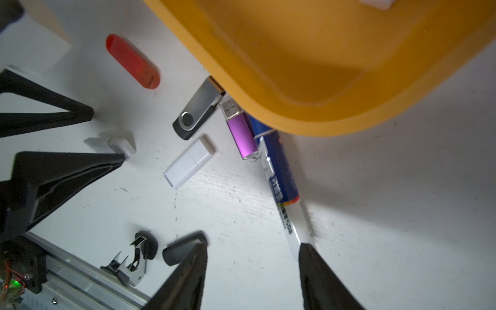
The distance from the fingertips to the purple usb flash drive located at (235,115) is 0.092 meters.
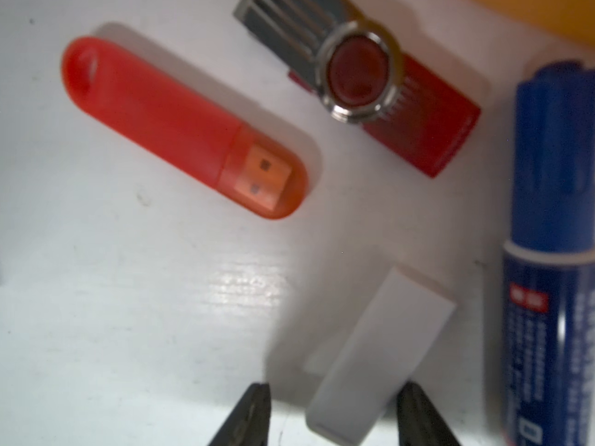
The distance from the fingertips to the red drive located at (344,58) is 0.089 meters.
